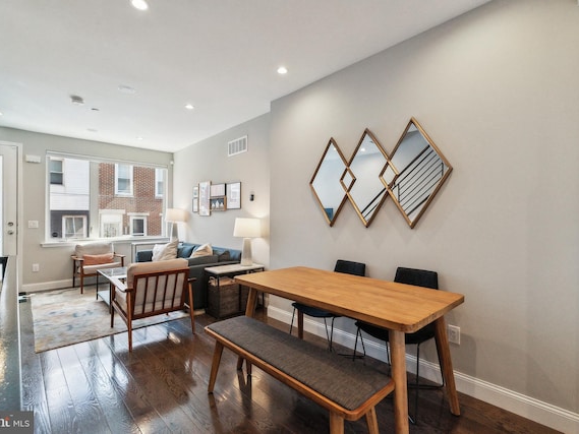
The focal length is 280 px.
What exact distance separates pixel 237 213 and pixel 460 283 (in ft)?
11.1

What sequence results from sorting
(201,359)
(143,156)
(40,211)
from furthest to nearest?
(143,156) > (40,211) > (201,359)

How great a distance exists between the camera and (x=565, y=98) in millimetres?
1710

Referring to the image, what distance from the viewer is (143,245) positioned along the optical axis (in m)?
5.88

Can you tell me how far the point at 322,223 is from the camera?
10.1 ft

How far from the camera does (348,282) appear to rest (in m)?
2.17

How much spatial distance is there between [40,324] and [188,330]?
5.97ft

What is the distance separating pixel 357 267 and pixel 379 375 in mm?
1274

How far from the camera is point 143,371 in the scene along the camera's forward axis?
238cm

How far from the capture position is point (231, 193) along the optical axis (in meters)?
4.79

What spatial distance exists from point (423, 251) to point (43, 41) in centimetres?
363

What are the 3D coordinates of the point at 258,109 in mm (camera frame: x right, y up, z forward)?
(-428, 1511, 3985)

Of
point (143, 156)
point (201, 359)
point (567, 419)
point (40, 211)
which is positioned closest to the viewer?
point (567, 419)

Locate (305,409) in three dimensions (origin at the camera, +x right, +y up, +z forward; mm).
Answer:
(110, -1299, 1924)

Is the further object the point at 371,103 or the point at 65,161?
the point at 65,161

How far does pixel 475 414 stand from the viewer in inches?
73.9

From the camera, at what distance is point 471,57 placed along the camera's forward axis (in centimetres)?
206

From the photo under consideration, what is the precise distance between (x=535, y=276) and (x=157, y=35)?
3.27 metres

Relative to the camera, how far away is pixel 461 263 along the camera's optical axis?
2.11 meters

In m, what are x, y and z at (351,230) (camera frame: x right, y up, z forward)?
(0.61, -0.13, 2.80)

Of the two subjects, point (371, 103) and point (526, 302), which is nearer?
point (526, 302)

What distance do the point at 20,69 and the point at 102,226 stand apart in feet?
11.3
